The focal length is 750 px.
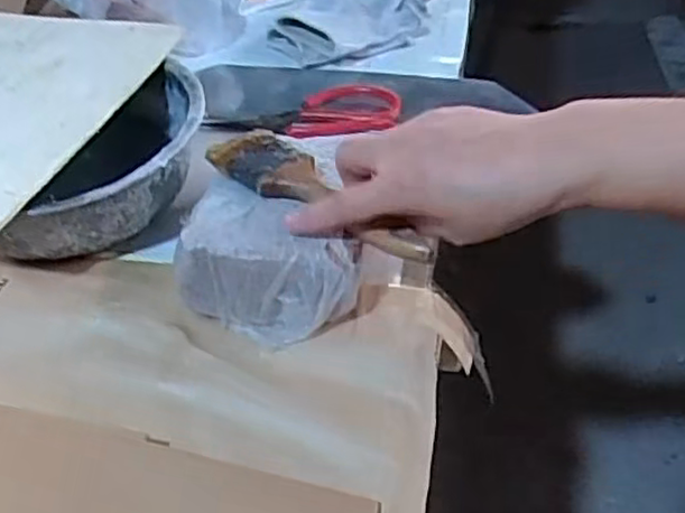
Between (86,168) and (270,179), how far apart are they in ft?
0.643

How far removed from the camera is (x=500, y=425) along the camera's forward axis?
4.057 feet

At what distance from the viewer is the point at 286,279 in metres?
0.449

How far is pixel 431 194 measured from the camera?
0.402 m

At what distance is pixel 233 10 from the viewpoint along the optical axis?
2.808 feet

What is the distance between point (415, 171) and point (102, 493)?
0.230 metres

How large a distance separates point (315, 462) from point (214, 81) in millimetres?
501

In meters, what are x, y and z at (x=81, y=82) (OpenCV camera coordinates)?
(-0.204, -0.137, 0.572)

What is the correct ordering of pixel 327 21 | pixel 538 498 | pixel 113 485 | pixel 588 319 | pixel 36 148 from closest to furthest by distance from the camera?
1. pixel 113 485
2. pixel 36 148
3. pixel 327 21
4. pixel 538 498
5. pixel 588 319

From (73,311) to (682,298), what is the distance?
1146 mm

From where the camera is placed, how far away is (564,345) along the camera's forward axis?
1.366 metres

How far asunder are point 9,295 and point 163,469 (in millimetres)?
199

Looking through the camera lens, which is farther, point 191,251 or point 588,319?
point 588,319

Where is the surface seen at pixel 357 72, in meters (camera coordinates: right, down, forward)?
(0.013, -0.180, 0.742)

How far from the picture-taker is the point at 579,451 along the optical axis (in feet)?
3.966

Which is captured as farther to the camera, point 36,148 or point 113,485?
point 36,148

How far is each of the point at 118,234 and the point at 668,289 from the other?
1092mm

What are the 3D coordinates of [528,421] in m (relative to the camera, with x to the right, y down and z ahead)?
(0.299, 0.269, 1.248)

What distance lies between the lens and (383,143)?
428 millimetres

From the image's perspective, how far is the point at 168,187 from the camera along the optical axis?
543 millimetres

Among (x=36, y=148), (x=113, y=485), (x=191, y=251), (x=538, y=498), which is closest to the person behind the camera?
(x=113, y=485)

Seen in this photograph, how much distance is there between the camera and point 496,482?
3.843 feet

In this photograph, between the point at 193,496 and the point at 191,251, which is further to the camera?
the point at 191,251
